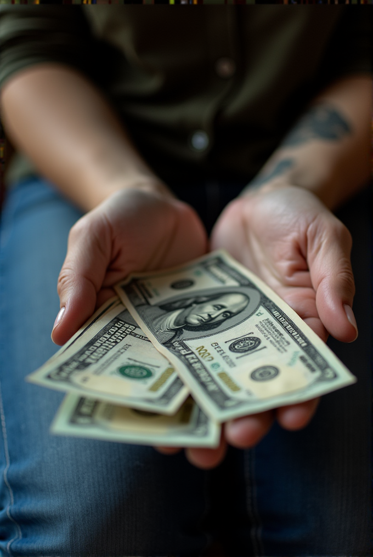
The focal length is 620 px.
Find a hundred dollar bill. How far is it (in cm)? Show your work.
Position in the image: (231, 337)
Edges: (129, 277), (329, 391)
Size in pixels = √((329 - 129)² + (391 - 277)²) = 230 px
Physical size ≈ 12.7 cm
Distance = focal length · physical size / size in pixels = 620 · 12.7 / 230 = 34.2 cm
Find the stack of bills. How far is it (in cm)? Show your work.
Position in the image: (185, 358)
Edges: (29, 380), (315, 334)
Size in pixels = √((315 - 29)² + (380 - 334)²) = 290 px
Physical size ≈ 15.1 cm
Distance = focal length · physical size / size in pixels = 620 · 15.1 / 290 = 32.3 cm
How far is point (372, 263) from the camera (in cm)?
41.8
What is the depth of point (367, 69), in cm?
48.3
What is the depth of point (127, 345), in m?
0.340
